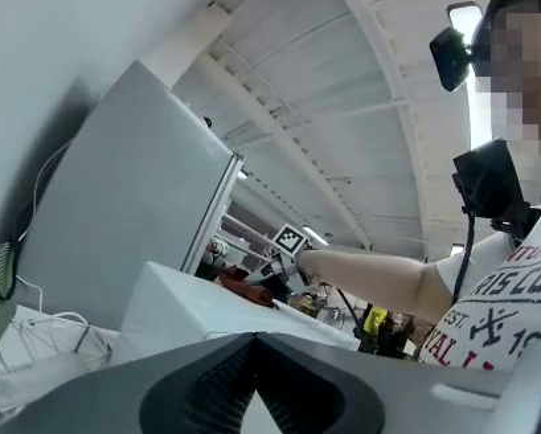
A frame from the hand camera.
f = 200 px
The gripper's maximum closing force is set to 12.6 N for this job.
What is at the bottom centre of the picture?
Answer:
It is the black, ridged gripper.
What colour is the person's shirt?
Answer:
White with dark and red print
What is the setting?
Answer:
It is an indoor space with a high white ceiling, exposed beams and strip lights.
What's the camera depth reading for the point at pixel (189,308)? No need to be exact.
Answer:
It's 19 cm away.
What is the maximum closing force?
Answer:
The maximum closing force is 12.6 N.
